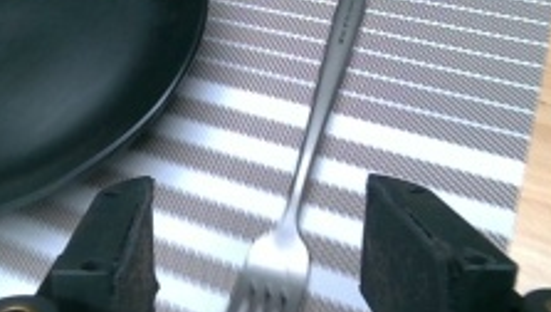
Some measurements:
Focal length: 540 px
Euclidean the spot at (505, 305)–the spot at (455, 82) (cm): 18
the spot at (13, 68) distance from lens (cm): 25
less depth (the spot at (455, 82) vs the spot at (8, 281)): spot at (8, 281)
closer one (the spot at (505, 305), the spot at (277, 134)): spot at (505, 305)
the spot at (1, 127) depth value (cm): 23
